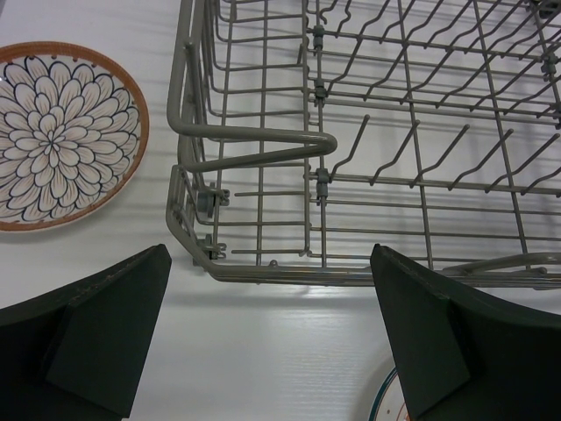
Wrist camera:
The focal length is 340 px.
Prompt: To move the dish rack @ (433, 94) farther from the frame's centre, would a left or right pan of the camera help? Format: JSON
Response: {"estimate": "left"}

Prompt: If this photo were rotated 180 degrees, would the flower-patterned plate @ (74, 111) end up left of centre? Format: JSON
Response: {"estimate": "no"}

